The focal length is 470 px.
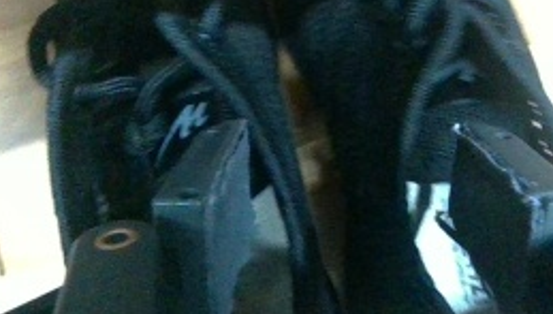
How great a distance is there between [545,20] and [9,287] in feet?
0.94

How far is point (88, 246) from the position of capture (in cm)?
7.2

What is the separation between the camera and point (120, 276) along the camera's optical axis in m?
0.07

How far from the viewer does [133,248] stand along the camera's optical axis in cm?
7.1

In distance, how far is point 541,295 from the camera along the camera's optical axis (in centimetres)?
7.5

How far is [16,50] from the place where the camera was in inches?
9.43

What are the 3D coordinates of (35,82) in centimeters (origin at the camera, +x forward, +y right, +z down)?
(23.4, -11.8, -3.7)

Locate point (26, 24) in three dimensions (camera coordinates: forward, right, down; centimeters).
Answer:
(24.4, -12.7, -6.8)

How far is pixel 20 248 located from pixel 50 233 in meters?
0.01

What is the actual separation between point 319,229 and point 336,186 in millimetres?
21

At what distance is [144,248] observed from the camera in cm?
7.1

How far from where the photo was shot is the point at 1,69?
23.7 cm

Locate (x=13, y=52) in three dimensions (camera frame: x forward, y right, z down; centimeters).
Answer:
(23.9, -13.1, -5.3)

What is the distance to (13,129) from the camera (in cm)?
22.8

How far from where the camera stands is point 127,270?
2.61 inches
